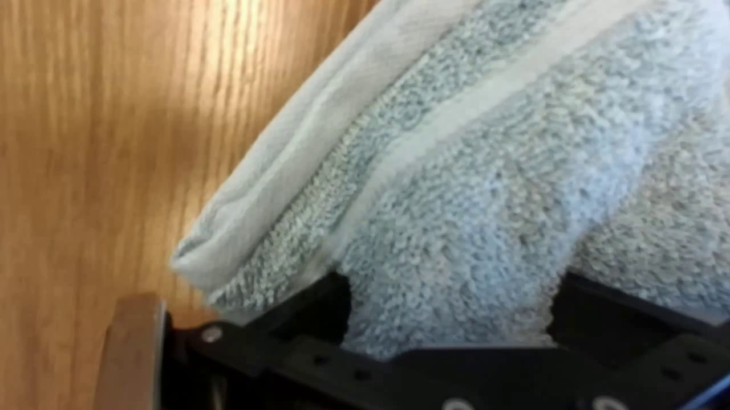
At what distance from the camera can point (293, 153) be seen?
126mm

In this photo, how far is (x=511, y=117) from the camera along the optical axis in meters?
0.12

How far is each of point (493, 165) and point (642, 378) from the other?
0.06 m

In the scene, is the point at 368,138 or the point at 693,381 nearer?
the point at 693,381

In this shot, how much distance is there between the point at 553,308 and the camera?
0.13 metres

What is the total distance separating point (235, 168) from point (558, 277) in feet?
0.34

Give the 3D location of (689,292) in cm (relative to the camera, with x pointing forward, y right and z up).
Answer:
(11.8, 9.1, -2.4)

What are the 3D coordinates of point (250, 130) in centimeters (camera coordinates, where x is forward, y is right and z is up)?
(13.2, -3.7, 2.4)

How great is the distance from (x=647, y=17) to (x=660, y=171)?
0.04 metres

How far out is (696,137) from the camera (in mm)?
115

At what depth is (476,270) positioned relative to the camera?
12.3 cm

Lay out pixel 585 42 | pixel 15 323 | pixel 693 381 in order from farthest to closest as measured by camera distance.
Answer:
pixel 15 323 > pixel 585 42 > pixel 693 381

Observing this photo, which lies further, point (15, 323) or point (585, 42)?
point (15, 323)

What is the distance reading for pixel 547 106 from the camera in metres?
0.11

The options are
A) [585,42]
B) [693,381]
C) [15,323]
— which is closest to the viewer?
[693,381]

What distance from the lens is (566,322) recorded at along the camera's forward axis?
12.4cm

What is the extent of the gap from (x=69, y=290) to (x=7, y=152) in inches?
1.95

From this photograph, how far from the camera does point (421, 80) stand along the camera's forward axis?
0.12 metres

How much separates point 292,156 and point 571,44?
8.5cm

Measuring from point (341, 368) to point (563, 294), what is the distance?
0.250ft

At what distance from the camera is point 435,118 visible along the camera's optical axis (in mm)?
121

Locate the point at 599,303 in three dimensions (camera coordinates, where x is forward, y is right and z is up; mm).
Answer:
(113, 63, -26)
